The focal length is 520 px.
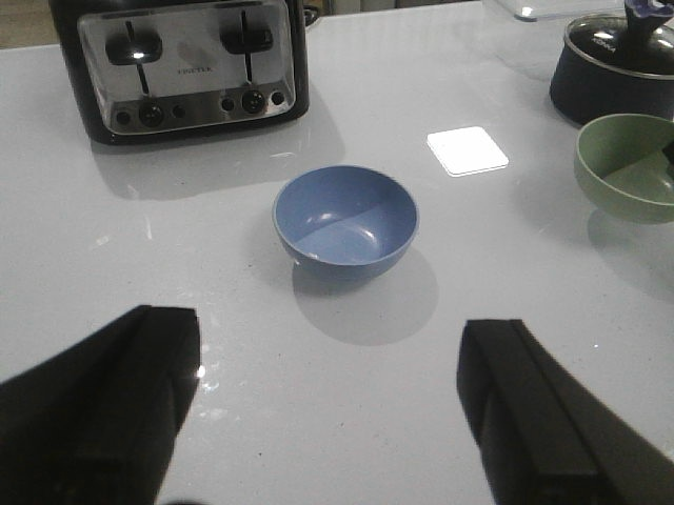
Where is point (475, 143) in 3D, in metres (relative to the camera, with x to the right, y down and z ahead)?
(0.173, -0.108, 0.652)

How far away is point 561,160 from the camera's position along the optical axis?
63.1 cm

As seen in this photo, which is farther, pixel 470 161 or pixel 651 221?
pixel 470 161

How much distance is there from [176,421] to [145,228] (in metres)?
0.464

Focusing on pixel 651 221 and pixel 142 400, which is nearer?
pixel 142 400

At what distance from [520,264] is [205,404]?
0.318 meters

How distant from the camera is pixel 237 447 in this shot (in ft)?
1.233

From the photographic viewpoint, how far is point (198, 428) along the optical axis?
0.384 metres

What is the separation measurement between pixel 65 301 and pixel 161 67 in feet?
0.865

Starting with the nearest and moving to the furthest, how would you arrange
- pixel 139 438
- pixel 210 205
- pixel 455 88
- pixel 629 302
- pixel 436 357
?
pixel 139 438 < pixel 436 357 < pixel 629 302 < pixel 210 205 < pixel 455 88

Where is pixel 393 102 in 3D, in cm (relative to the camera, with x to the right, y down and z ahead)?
(7.7, -17.5, 71.6)

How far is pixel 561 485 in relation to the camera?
7.0 centimetres

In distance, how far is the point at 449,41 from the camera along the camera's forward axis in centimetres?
85.3

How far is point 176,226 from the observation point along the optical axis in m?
0.534

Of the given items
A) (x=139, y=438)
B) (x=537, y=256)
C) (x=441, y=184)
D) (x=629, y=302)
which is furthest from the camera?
(x=441, y=184)

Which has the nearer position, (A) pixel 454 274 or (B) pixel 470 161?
(A) pixel 454 274

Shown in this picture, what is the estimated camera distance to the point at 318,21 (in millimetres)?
894

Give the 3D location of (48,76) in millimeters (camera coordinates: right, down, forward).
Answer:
(-408, -216, 736)

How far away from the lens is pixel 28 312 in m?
0.453

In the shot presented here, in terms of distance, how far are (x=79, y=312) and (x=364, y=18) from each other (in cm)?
68.7

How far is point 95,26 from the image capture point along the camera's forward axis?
512mm

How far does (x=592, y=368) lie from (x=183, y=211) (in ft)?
1.358

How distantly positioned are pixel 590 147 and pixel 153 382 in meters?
0.565
